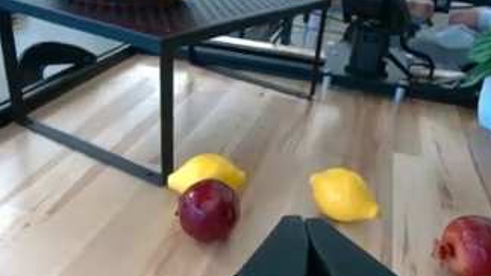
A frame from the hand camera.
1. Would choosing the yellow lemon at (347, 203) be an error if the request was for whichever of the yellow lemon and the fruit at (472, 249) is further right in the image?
yes
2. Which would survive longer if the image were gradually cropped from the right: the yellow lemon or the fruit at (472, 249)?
the yellow lemon
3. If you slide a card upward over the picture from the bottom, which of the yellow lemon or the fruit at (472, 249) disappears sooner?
the fruit
